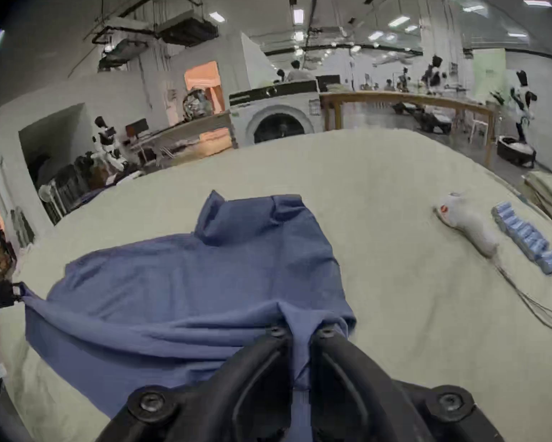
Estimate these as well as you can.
Query: is the surface at (239, 64) more distant from the lens than the surface at (421, 196)
(A) No
(B) Yes
Result: (B)
Query: I want to know how far the surface at (337, 120) is from the camera.
(A) 50 inches
(B) 120 inches
(C) 32 inches
(D) 77 inches
Result: (A)
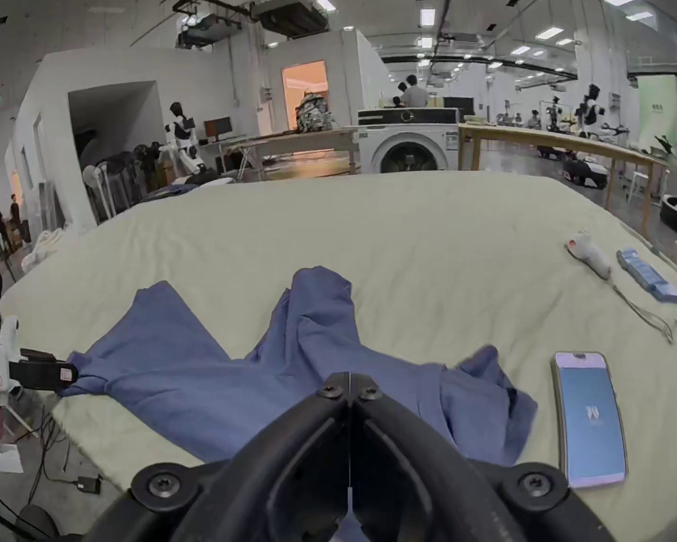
Query: is the surface at (548, 435) more distant from the lens than the surface at (168, 158)
(A) No
(B) Yes
Result: (A)
Query: I want to know how far the surface at (496, 411) is from the camera.
(A) 26 inches
(B) 7 inches
(C) 14 inches
(D) 4 inches
Result: (B)
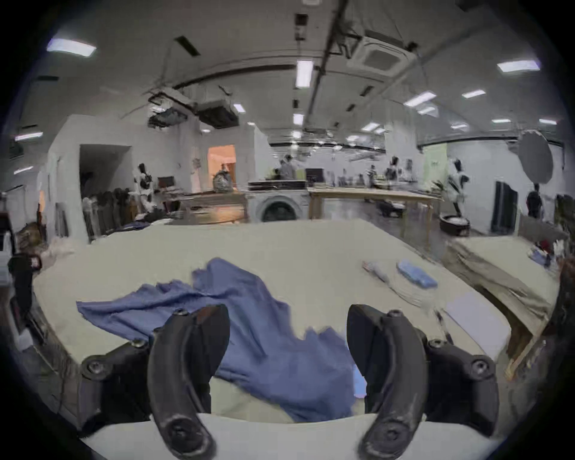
Query: is the surface at (358, 277) more distant from the lens than the surface at (351, 96)
(A) No
(B) Yes
Result: (A)
Query: I want to know how far the surface at (334, 266) is from the camera.
(A) 22 inches
(B) 41 inches
Result: (A)
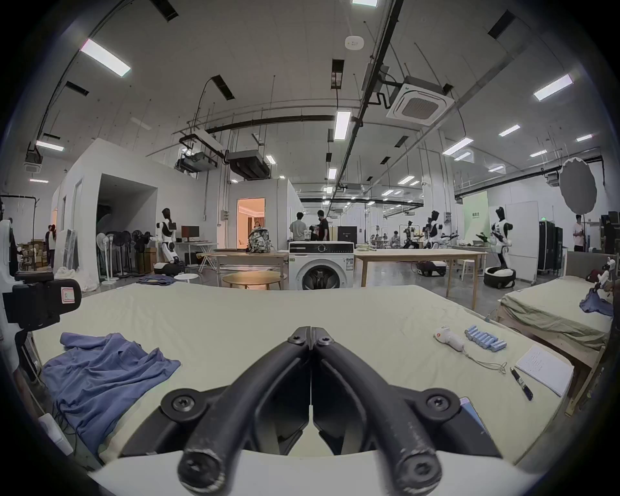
Query: is the surface at (339, 87) more distant from the lens than the surface at (382, 312)
(A) No
(B) Yes
Result: (B)
Query: I want to know how far the surface at (250, 255) is from the camera.
(A) 44 inches
(B) 29 inches
(C) 68 inches
(D) 19 inches
Result: (C)
